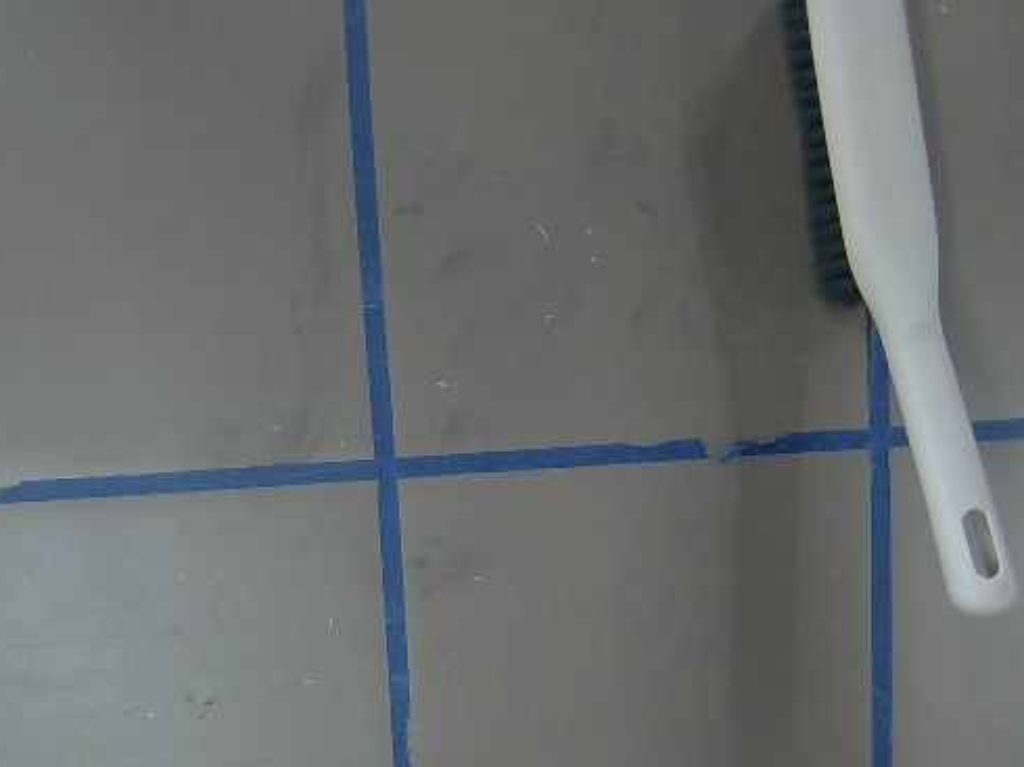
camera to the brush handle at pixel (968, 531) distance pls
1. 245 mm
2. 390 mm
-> 2.
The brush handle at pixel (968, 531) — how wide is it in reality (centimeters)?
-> 2.3 cm
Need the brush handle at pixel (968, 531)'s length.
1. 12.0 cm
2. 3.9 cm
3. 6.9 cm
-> 1.
